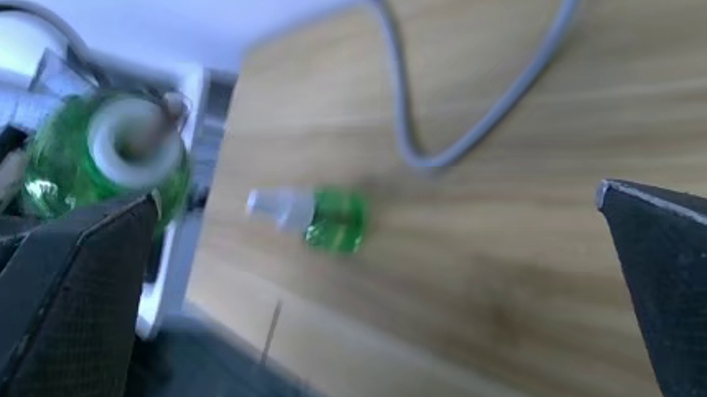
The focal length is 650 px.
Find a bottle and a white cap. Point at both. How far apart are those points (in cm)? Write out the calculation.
Bottle: at (328, 214), depth ~ 44.4 cm
White cap: at (287, 206), depth ~ 43.1 cm
Difference in the image plane ~ 2.8 cm
Depth difference = 44.4 - 43.1 = 1.3 cm
Distance = sqrt(difference in the image plane**2 + depth difference**2) = sqrt(2.8**2 + 1.3**2) = 3.1 cm
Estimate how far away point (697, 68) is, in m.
0.270
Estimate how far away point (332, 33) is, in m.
0.578
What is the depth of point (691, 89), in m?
0.271
